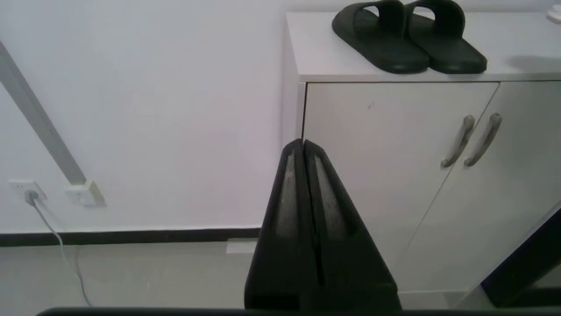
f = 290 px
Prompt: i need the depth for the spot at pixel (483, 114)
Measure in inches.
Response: Approx. 14.5 in.

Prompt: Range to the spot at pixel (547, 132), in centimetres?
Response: Approx. 39.8 cm.

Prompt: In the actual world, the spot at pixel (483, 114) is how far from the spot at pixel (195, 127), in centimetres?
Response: Approx. 54.9 cm.

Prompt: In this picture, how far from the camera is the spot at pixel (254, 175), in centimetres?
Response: Approx. 77.7 cm.

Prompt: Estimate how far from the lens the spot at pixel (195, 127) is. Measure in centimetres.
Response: Approx. 66.7 cm.

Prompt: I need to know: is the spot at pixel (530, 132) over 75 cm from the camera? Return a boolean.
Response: False

